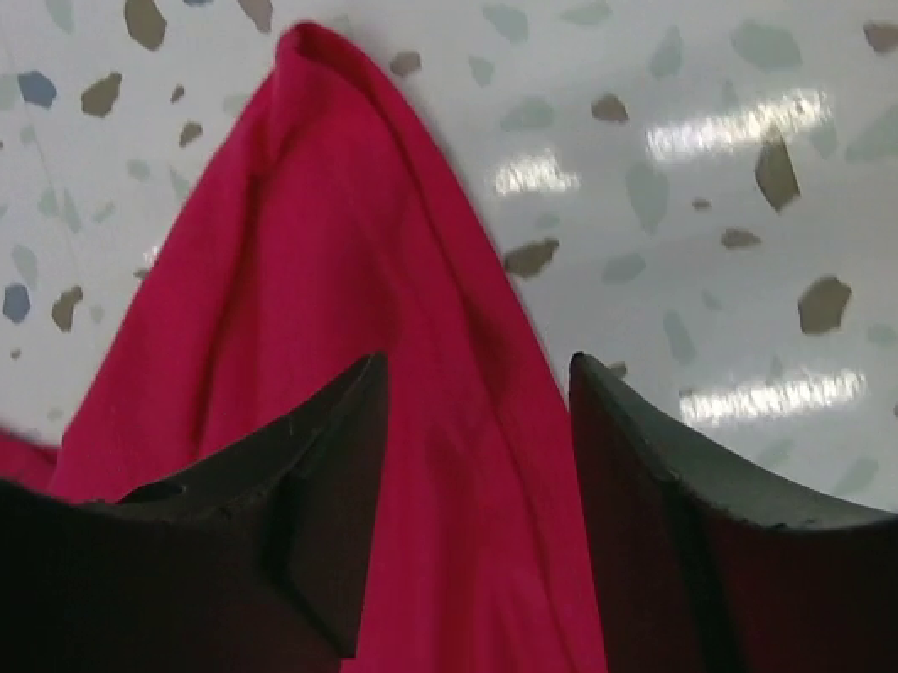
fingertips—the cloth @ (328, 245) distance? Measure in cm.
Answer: 8.7
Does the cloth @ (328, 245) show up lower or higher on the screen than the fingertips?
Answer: higher
